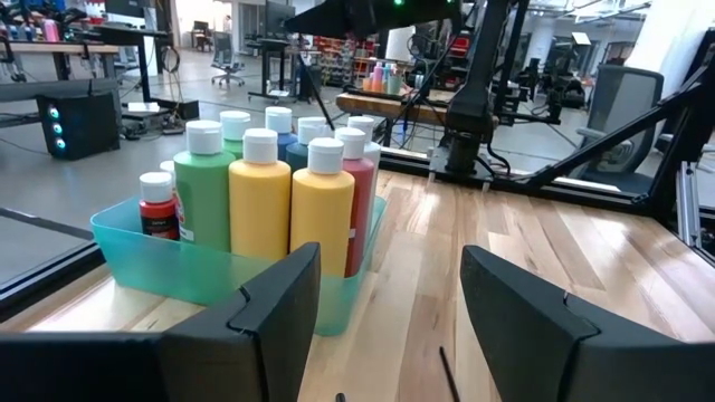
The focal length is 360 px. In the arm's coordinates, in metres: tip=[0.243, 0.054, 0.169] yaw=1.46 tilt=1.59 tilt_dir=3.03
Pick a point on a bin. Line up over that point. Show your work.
Bin: at (336, 304)
Going straight down, the gripper lands: below the picture
Offset right in the picture ≈ -0.017 m
Offset up in the picture ≈ 0.170 m
Picture right, in the arm's axes = (cos(yaw), sin(yaw)) = (cos(1.46), sin(1.46)) = (0.111, 0.994)
Picture up, in the arm's axes = (-sin(yaw), cos(yaw)) = (-0.994, 0.111)
Move = offset right * picture right + offset up * picture up = -0.017 * (0.111, 0.994) + 0.170 * (-0.994, 0.111) = (-0.171, 0.002) m
Target = tip + move = (0.243, 0.054) + (-0.171, 0.002) = (0.072, 0.056) m
Distance to move = sqrt((-0.171)^2 + 0.002^2) = 0.171 m
Lined up before moving (within 0.02 m)? 0.171 >= 0.02, so no
